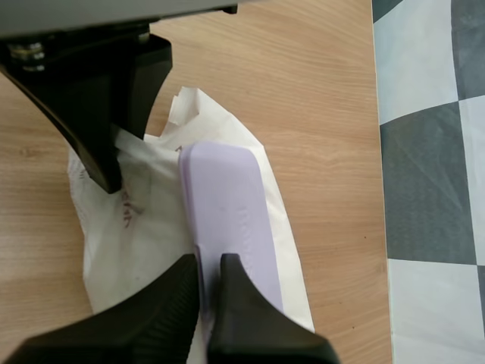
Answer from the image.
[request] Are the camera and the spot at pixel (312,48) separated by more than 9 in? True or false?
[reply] True
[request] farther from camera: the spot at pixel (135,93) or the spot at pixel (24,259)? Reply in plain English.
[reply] Farther: the spot at pixel (24,259)
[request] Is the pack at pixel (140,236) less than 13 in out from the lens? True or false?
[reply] True
